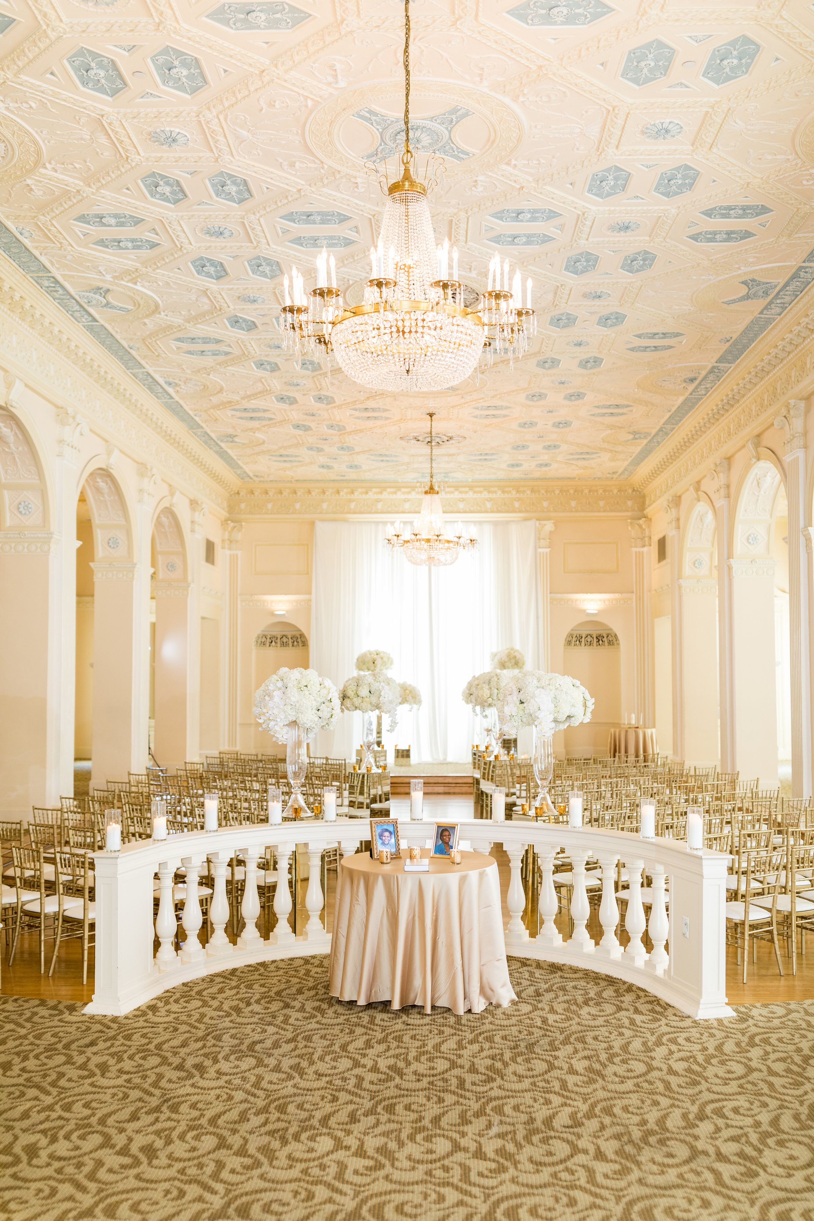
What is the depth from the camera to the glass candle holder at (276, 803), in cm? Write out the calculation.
Opposite edges: (275, 786), (275, 825)
Real span across the view ≈ 26.4 cm
Span in pixels = 825 − 786 = 39 px
Focal length ≈ 950 px
Distance from the camera = focal length × real span ÷ span in pixels = 950 × 26.4 ÷ 39 = 643.1 cm
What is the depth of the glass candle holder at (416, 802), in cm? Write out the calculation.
Opposite edges: (416, 778), (416, 820)
Real span across the view ≈ 28.8 cm
Span in pixels = 820 − 778 = 42 px
Distance from the camera = focal length × real span ÷ span in pixels = 950 × 28.8 ÷ 42 = 651.4 cm
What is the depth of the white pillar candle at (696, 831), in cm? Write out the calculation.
Opposite edges: (695, 807), (694, 849)
Real span across the view ≈ 23.8 cm
Span in pixels = √((695 − 694)² + (849 − 807)²) = 42 px
Distance from the camera = focal length × real span ÷ span in pixels = 950 × 23.8 ÷ 42 = 538.3 cm
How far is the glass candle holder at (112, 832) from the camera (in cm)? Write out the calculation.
Opposite edges: (112, 808), (113, 851)
Real span across the view ≈ 23.7 cm
Span in pixels = √((113 − 112)² + (851 − 808)²) = 43 px
Distance from the camera = focal length × real span ÷ span in pixels = 950 × 23.7 ÷ 43 = 523.6 cm
